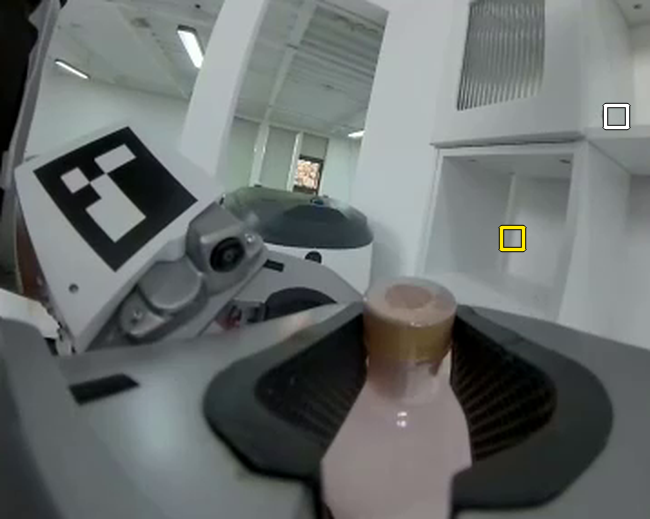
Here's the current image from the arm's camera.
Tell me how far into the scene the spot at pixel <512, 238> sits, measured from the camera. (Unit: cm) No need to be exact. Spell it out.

Fifty-five centimetres.

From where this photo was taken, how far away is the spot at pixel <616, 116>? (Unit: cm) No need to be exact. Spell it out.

Twenty-one centimetres.

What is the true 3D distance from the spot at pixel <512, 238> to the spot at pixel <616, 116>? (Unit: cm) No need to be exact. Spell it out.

Thirty-eight centimetres.

